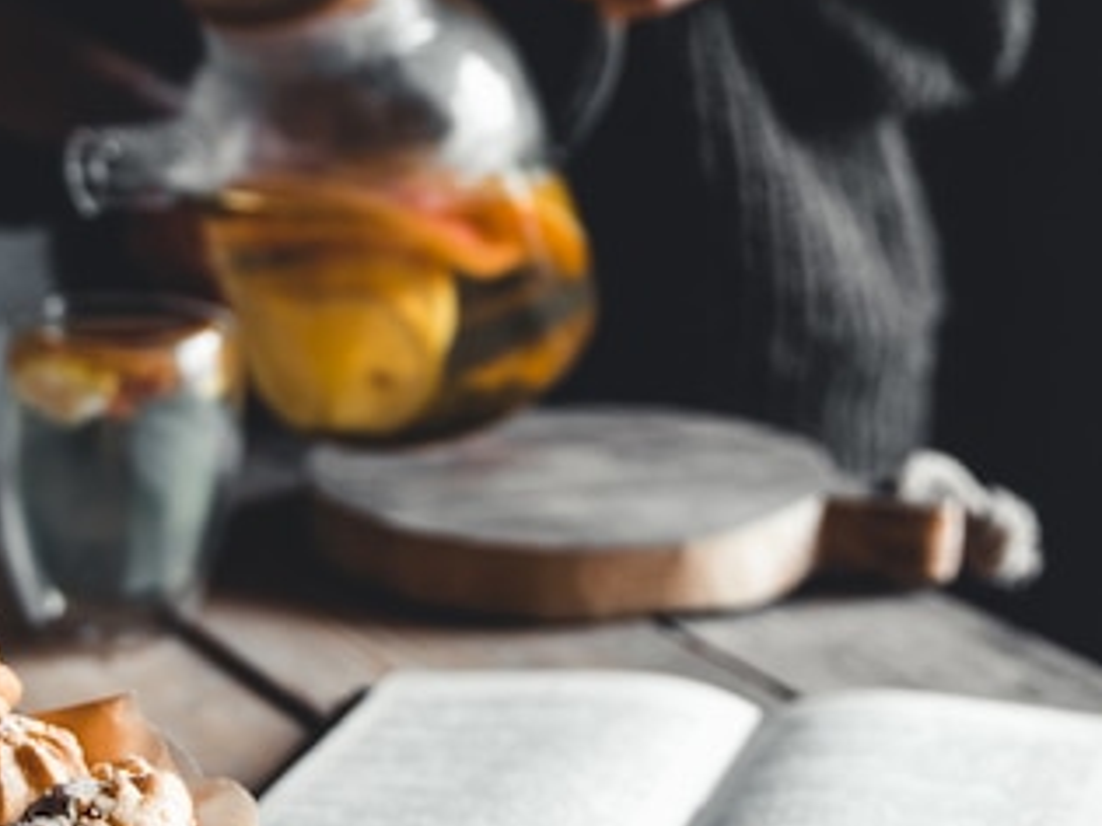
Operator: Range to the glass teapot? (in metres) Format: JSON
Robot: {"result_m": 1.44}
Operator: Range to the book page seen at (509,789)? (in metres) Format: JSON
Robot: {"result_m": 1.26}
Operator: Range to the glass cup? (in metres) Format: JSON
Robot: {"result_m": 1.41}
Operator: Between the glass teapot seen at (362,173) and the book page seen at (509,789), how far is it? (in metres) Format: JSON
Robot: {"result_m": 0.27}
